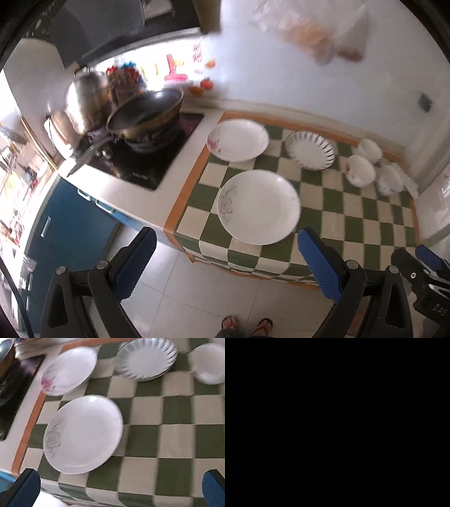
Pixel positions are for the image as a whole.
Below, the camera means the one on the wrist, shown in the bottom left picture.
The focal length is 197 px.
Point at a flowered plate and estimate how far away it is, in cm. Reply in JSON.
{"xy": [69, 371], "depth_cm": 67.1}
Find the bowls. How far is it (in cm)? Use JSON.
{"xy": [213, 362], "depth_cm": 47.1}
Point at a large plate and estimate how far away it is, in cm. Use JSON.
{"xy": [84, 434], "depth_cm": 50.2}
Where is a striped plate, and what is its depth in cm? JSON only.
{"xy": [146, 358], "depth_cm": 58.4}
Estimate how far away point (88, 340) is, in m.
0.74
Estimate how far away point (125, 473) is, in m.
0.42
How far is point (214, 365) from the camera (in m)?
0.47
